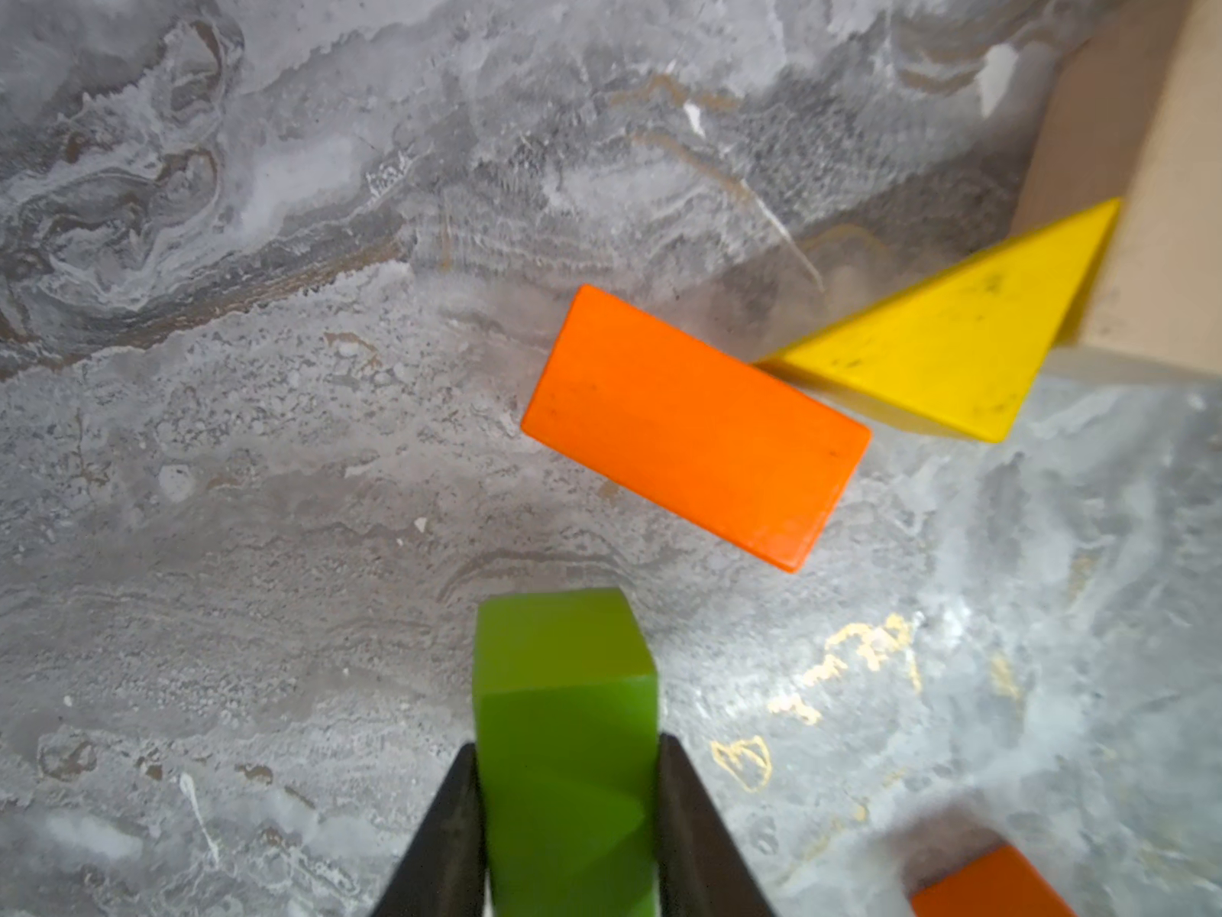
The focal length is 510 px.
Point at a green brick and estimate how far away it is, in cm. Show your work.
Location: (564, 663)
Edge pixels: (477, 755), (657, 752)
Size in the image = √((657 − 477)² + (755 − 752)²) = 180 px
Actual size ≈ 2.9 cm
Distance = focal length × actual size / size in the image = 510 × 2.9 / 180 = 8.2 cm
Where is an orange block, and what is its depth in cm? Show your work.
Location: (645, 406)
Edge pixels: (551, 354), (835, 503)
Size in the image = √((835 − 551)² + (503 − 354)²) = 321 px
Actual size ≈ 5.8 cm
Distance = focal length × actual size / size in the image = 510 × 5.8 / 321 = 9.2 cm
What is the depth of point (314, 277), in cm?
12.5
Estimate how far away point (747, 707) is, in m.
0.128
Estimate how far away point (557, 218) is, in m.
0.118
